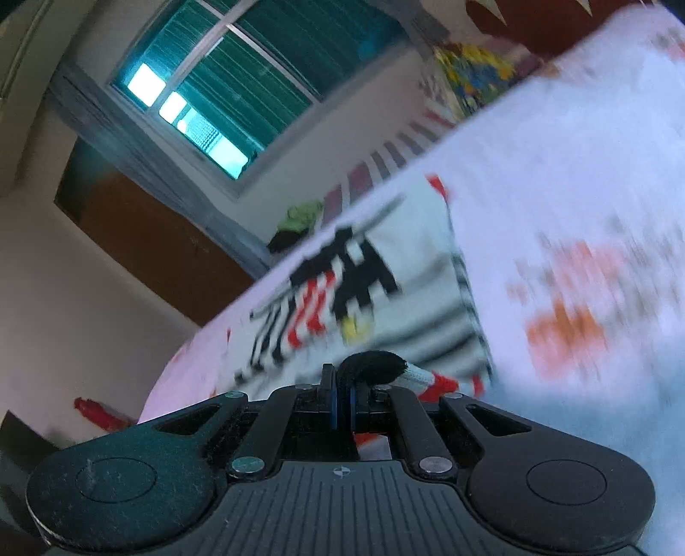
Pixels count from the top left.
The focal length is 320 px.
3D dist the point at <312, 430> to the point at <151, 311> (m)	2.88
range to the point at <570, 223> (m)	0.24
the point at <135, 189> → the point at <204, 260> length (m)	0.81
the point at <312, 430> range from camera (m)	0.09
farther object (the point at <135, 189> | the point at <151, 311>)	point at <151, 311>
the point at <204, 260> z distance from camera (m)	2.31
